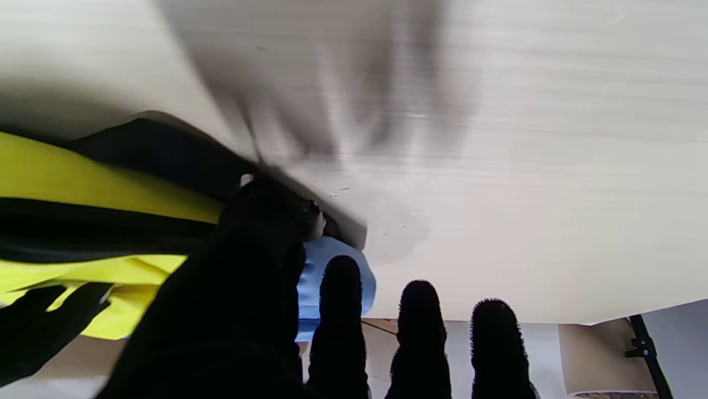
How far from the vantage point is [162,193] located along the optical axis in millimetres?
159

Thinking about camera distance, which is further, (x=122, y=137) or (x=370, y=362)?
(x=370, y=362)

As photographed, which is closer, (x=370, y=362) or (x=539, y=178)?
(x=539, y=178)

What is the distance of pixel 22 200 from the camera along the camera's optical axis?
0.121m

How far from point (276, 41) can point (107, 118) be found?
9.9 cm

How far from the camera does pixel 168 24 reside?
114 mm

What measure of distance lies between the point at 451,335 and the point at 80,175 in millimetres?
716

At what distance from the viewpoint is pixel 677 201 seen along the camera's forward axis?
0.213m

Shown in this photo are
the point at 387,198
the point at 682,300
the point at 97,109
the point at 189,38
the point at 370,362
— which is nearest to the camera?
the point at 189,38

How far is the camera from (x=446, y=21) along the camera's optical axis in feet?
0.361

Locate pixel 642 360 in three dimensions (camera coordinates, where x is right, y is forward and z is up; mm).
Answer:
(562, 636, -313)

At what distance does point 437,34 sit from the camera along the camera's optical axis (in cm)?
11.4

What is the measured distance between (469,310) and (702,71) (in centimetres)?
48.5

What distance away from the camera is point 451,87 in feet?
0.443

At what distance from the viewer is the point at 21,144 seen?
0.135m

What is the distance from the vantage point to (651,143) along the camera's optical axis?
163 mm

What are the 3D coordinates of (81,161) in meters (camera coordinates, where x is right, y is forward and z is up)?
(-0.118, 0.142, 0.017)

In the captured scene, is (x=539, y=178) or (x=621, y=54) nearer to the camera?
(x=621, y=54)

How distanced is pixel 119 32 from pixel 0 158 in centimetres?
7.4

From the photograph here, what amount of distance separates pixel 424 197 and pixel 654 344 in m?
0.745

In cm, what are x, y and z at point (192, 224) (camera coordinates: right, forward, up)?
(-7.2, 14.6, -1.1)

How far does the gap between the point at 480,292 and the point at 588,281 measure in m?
0.120

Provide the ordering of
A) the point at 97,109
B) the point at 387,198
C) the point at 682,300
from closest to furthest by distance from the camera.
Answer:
the point at 97,109 → the point at 387,198 → the point at 682,300
